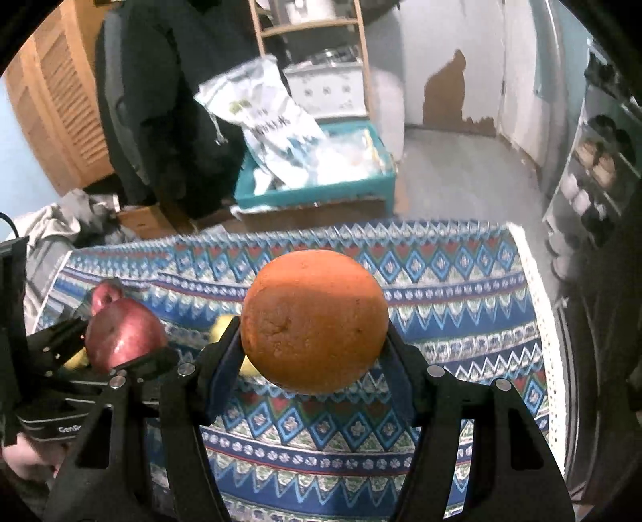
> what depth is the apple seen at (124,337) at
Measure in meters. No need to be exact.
about 0.13 m
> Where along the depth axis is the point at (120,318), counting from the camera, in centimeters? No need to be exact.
about 13 cm
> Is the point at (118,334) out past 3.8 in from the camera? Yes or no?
yes
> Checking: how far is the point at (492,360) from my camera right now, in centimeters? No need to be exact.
about 21 cm
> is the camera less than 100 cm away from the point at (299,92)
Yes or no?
yes
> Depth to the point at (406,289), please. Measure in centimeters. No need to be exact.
about 30 cm
